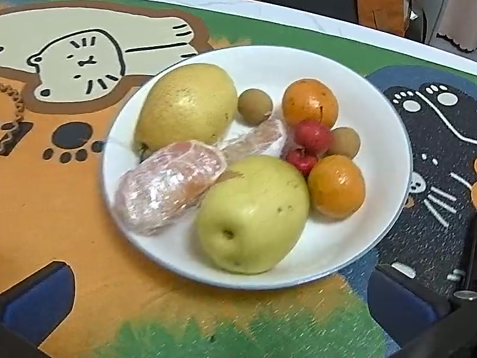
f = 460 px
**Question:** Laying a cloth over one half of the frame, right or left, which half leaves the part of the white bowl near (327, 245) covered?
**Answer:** right

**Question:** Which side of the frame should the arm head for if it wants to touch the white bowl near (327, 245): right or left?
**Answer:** right

